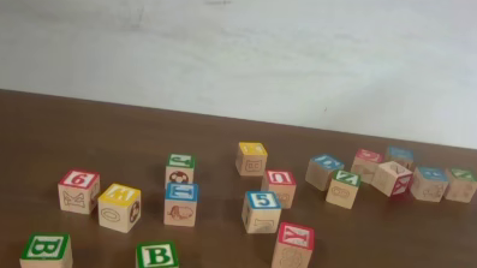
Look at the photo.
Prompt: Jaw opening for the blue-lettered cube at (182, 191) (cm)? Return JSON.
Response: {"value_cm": 2.9}

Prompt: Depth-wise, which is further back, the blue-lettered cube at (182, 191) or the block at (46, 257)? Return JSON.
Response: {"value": "blue-lettered cube"}

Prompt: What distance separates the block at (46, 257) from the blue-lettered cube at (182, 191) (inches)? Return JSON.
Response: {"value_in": 5.3}

